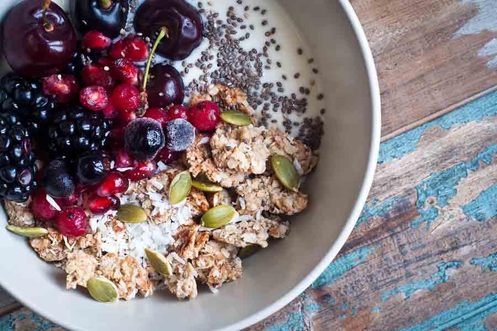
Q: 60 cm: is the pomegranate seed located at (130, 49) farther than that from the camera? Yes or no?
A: no
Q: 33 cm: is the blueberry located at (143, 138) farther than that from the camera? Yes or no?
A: no
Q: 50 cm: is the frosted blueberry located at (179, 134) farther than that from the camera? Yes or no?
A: no
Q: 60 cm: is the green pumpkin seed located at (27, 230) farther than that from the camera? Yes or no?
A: no
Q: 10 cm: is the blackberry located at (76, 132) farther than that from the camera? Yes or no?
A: yes
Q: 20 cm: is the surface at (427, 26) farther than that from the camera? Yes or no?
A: yes
